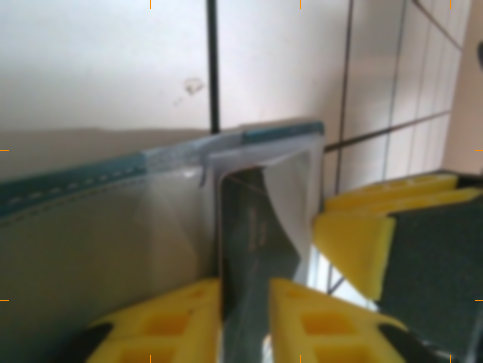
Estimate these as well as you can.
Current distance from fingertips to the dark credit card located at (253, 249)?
0.014 m
